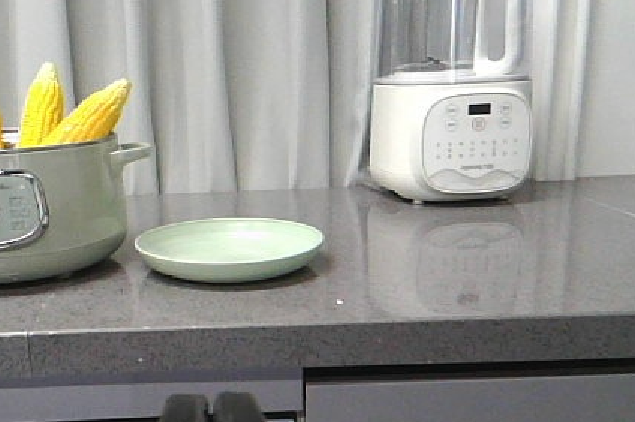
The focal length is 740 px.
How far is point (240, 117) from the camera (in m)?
1.21
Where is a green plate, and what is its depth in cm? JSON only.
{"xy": [210, 249], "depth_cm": 81.6}
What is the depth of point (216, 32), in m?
1.14
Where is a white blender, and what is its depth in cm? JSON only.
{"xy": [450, 139], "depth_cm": 99.9}
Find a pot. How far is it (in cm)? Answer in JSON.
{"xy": [14, 214], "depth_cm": 67.5}
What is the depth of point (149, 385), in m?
0.63
